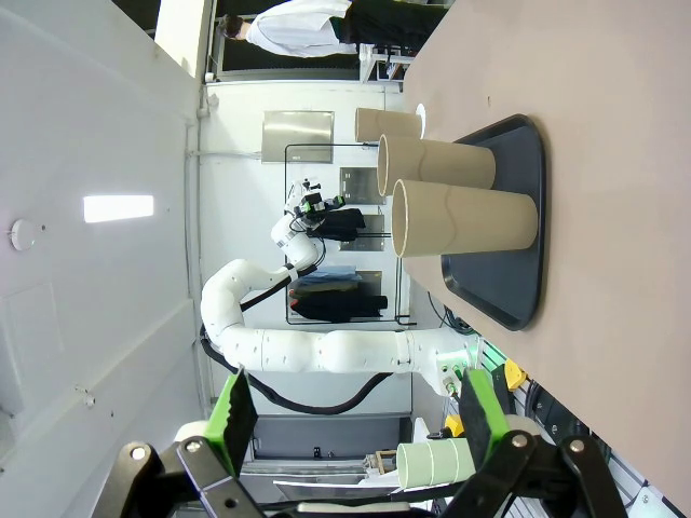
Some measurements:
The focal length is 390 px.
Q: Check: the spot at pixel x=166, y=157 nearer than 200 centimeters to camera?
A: No.
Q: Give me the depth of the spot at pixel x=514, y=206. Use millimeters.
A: 409 millimeters.
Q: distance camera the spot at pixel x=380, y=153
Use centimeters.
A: 54.9 centimeters.
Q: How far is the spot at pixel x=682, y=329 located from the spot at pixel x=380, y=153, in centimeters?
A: ~44.8 centimeters
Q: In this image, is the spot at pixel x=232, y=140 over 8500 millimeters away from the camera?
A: No.
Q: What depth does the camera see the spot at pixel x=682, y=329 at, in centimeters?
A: Looks like 20.1 centimeters.
